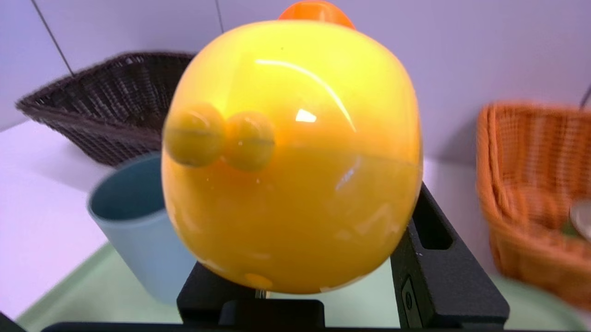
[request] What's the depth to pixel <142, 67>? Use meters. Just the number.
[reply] 0.473
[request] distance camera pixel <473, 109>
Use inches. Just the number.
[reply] 12.6
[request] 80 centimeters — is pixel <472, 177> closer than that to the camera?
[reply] Yep
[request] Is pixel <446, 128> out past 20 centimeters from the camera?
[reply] Yep
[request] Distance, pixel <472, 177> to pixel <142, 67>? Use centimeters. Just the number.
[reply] 49.3
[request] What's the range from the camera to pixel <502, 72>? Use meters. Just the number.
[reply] 0.289
